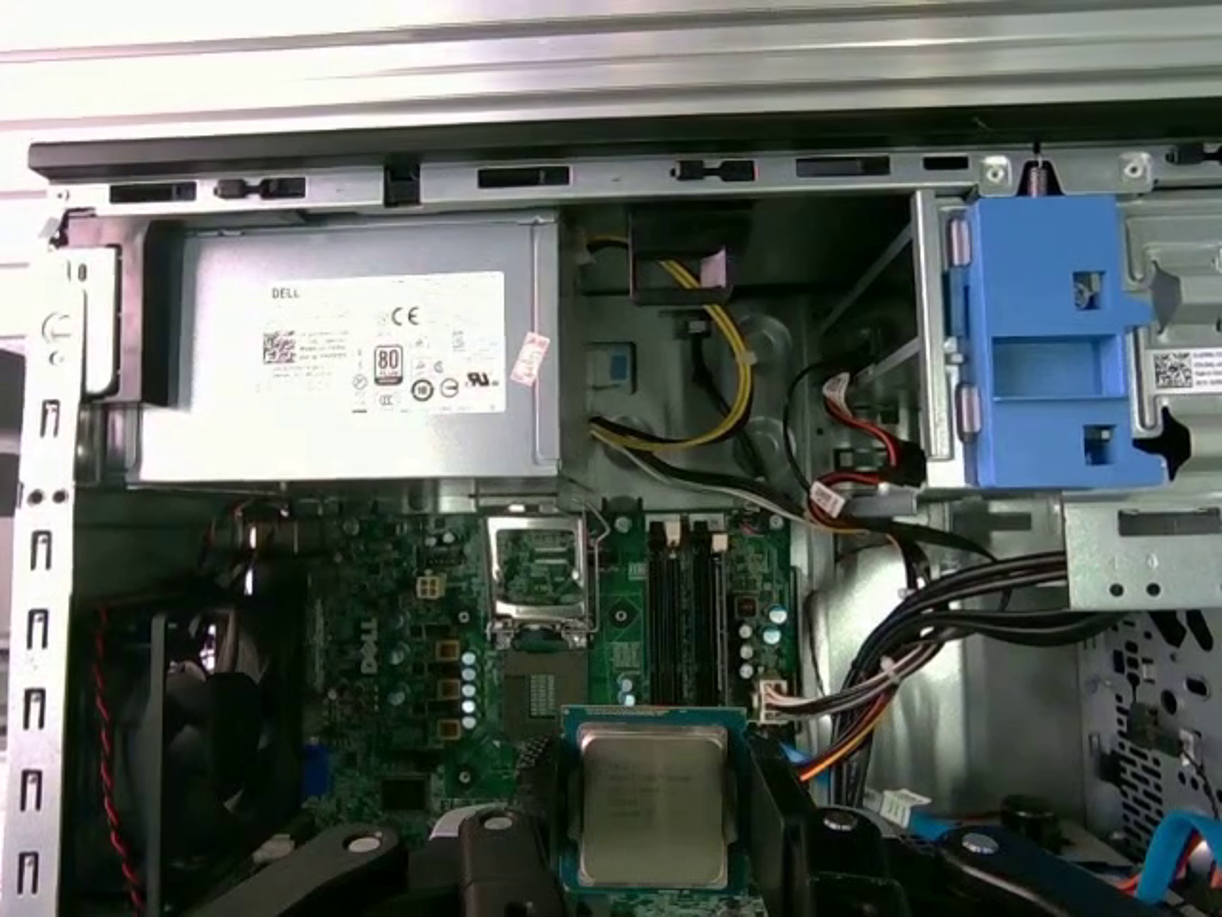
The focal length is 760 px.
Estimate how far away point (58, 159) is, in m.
0.22
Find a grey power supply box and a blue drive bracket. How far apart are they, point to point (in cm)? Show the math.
Grey power supply box: pixel (354, 352), depth: about 22.8 cm
Blue drive bracket: pixel (1045, 314), depth: about 20.7 cm
Offset across the image: about 19.8 cm
Depth offset = 22.8 - 20.7 = 2.1 cm
Straight-line distance = sqrt(offset across the image^2 + depth offset^2) = sqrt(19.8^2 + 2.1^2) = 19.9 cm
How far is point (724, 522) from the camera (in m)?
0.36
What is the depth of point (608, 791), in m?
0.15
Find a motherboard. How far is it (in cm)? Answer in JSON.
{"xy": [468, 625], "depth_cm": 36.1}
